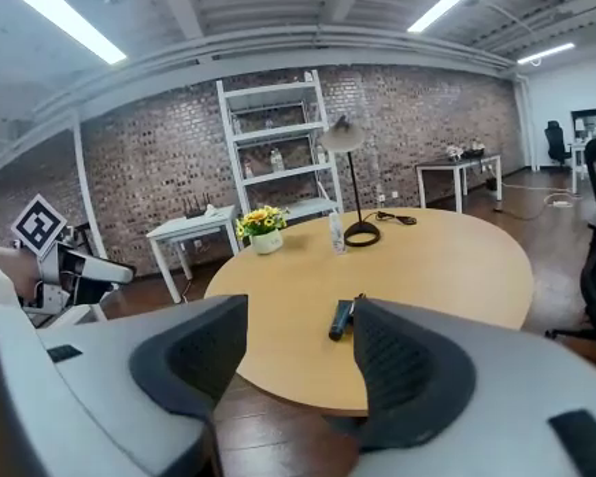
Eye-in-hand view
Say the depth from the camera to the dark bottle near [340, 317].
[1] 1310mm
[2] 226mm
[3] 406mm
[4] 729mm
3
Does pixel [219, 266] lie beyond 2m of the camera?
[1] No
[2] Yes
2
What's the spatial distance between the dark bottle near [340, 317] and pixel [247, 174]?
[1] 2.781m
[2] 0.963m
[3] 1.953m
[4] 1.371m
3
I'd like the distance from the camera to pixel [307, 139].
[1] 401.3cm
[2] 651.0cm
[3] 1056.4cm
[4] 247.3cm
4
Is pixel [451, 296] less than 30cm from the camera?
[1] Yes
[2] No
2
